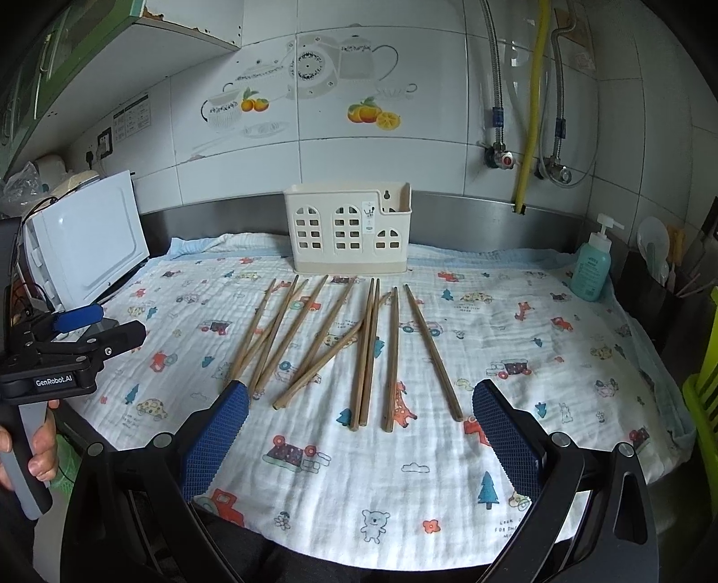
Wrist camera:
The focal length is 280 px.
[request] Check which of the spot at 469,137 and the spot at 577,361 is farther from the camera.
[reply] The spot at 469,137
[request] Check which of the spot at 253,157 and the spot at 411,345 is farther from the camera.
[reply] The spot at 253,157
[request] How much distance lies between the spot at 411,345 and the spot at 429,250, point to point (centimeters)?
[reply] Approximately 26.6 cm
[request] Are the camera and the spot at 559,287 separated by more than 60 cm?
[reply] No
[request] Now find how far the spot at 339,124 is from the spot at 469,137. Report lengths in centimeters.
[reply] Approximately 25.3 cm
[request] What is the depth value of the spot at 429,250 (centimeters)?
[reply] Approximately 51.6 cm
